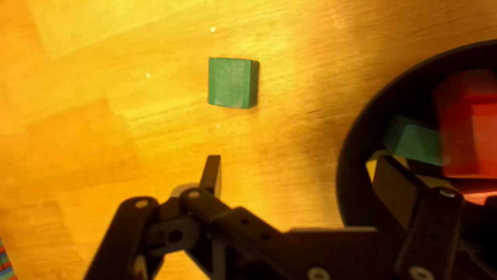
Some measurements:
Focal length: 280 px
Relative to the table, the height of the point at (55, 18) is 0.0 centimetres.
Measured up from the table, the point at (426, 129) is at 3.9 centimetres.
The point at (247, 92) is 2.8 centimetres above the table.
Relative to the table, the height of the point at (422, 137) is 3.9 centimetres.
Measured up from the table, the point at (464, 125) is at 6.4 centimetres.
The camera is 25.4 centimetres above the table.
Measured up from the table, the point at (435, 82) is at 1.7 centimetres.
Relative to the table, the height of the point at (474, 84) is 3.7 centimetres.
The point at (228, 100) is 2.8 centimetres above the table.
